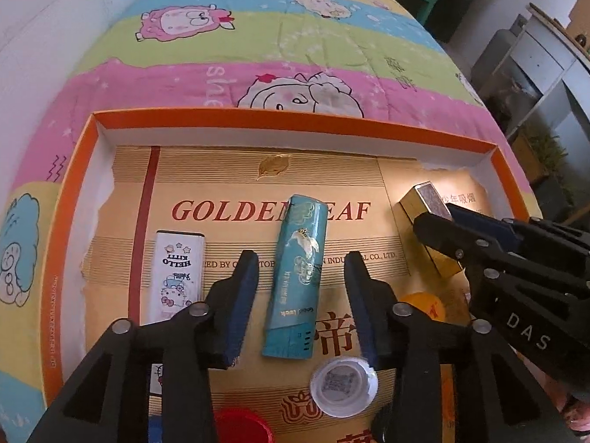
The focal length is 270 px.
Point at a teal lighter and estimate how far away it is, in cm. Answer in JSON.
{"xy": [290, 327], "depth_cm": 10.5}
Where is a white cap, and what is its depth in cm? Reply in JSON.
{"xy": [343, 384], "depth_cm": 10.4}
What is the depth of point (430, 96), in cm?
26.2
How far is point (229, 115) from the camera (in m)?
0.14
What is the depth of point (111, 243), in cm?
11.5
